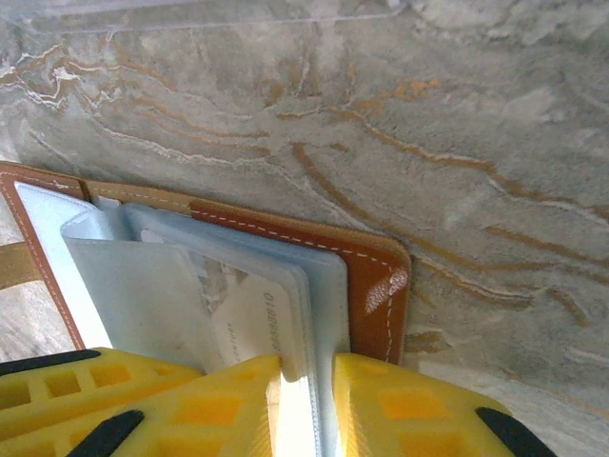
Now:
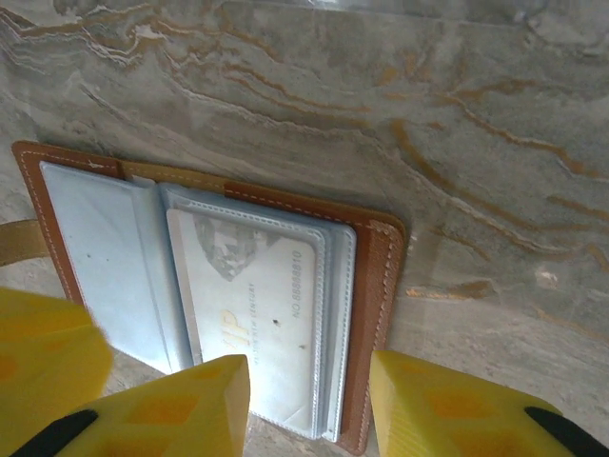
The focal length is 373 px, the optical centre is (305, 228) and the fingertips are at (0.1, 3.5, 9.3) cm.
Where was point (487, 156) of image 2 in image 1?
[404, 180]
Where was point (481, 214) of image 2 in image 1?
[413, 251]
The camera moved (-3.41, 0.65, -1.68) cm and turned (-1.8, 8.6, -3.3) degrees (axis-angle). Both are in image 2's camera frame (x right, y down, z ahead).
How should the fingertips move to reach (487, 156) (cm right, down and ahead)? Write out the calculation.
In image 1: (404, 180)
Lens distortion: small
Without the rotation = (404, 180) rotated by (1.8, -8.6, 3.3) degrees = (349, 174)
Shift in x = 349 - 487 = -138 px
Pixels from centre = 349 - 305 = 44 px
Depth = (focal length * move right - pixels from centre * move ahead) / shift = (373 * (-3.41) - 44 * (-1.68)) / (-138) = (-1271.93 - (-73.92)) / (-138) = -1198.01 / (-138) = 8.7 cm
Right of the camera = (x - centre x) * depth / focal length = (487 - 305) * 8.7 / 373 = 4.2 cm
Down from the camera = (y - centre y) * depth / focal length = (156 - 228) * 8.7 / 373 = -1.7 cm
Offset = (right, down, depth) - fingertips = (4.2, -1.7, 8.7) - (0.1, 3.5, 9.3) = (4.1, -5.2, -0.6) cm
Between the fingers? no
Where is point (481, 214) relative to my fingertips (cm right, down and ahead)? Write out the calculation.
In image 1: (413, 251)
Lens distortion: small
Without the rotation = (413, 251) rotated by (1.8, -8.6, 3.3) degrees = (353, 243)
Shift in x = 353 - 481 = -128 px
Pixels from centre = 353 - 305 = 48 px
Depth = (focal length * move right - pixels from centre * move ahead) / shift = (373 * (-3.41) - 48 * (-1.68)) / (-128) = (-1271.93 - (-80.64)) / (-128) = -1191.29 / (-128) = 9.3 cm
Right of the camera = (x - centre x) * depth / focal length = (481 - 305) * 9.3 / 373 = 4.4 cm
Down from the camera = (y - centre y) * depth / focal length = (214 - 228) * 9.3 / 373 = -0.3 cm
Offset = (right, down, depth) - fingertips = (4.4, -0.3, 9.3) - (0.1, 3.5, 9.3) = (4.3, -3.8, 0.0) cm
Between the fingers? no
